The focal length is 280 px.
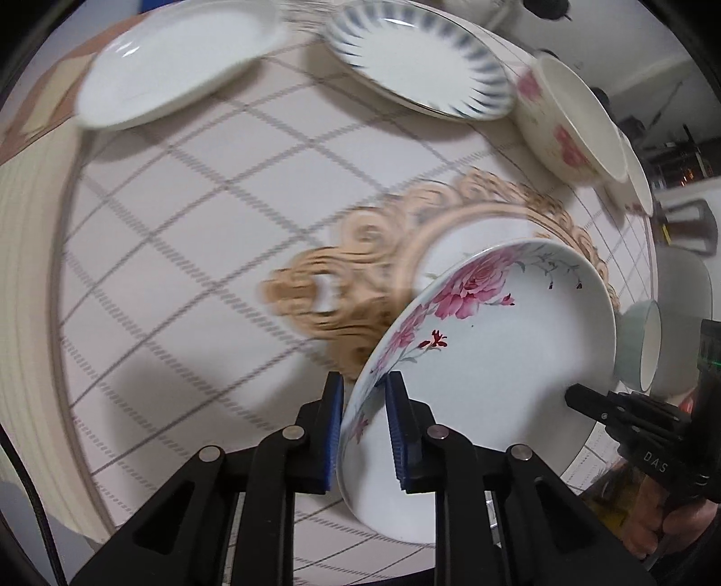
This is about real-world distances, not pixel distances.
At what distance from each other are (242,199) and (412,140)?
0.414ft

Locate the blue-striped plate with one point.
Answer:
[424,63]

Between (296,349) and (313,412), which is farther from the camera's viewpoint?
(296,349)

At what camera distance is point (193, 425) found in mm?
143

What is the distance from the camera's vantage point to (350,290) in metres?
0.165

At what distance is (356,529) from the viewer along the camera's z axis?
16.7 cm

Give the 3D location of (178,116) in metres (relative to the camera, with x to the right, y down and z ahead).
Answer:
(-0.137, -0.142, 0.135)

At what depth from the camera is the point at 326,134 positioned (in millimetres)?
161

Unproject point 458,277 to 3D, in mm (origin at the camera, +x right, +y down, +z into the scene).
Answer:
(44, -13, 120)

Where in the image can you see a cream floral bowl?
[572, 122]

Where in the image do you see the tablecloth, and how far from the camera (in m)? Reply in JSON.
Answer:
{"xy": [189, 235], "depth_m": 0.143}

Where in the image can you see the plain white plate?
(180, 63)

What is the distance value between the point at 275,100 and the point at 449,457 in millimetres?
226

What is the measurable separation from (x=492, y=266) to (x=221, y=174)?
6.64 inches

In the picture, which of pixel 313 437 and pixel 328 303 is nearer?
pixel 313 437

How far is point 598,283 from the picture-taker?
0.423ft

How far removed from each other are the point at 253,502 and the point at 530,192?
275 millimetres

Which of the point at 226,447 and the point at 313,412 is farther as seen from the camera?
the point at 226,447

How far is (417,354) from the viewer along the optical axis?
0.141 m

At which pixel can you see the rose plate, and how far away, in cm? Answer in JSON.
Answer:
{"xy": [487, 361], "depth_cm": 15.1}

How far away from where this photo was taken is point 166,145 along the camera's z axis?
13.5 cm

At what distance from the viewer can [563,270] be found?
0.130 metres
